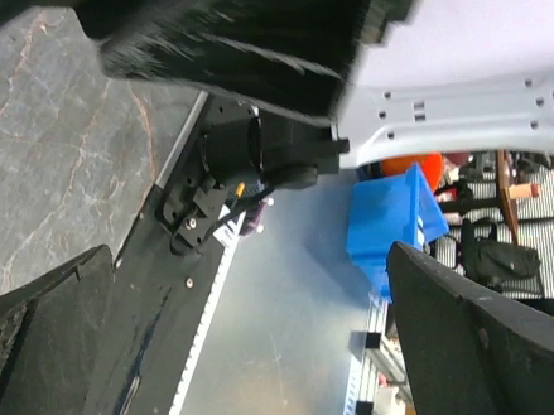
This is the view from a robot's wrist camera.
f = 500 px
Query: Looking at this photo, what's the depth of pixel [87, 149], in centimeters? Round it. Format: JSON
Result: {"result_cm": 38}
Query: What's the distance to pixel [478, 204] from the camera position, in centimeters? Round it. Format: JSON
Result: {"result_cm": 356}
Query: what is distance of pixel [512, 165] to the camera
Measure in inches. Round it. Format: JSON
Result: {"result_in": 133}
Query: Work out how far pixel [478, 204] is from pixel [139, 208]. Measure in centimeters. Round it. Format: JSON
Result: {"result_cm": 350}
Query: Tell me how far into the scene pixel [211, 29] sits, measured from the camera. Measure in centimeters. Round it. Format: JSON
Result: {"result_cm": 14}
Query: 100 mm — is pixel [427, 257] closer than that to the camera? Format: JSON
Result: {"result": false}
